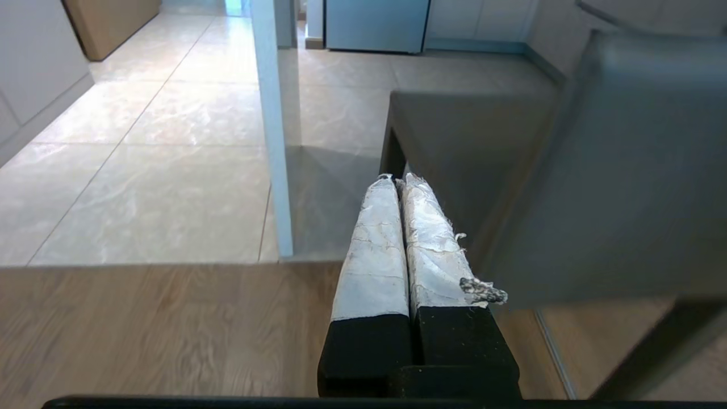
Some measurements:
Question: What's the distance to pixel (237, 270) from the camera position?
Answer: 1053 mm

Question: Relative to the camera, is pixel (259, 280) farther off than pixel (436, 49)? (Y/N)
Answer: N

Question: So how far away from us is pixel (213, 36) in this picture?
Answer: 2435 mm

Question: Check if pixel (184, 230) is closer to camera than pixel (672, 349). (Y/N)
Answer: N

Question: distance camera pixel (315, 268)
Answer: 1079 mm

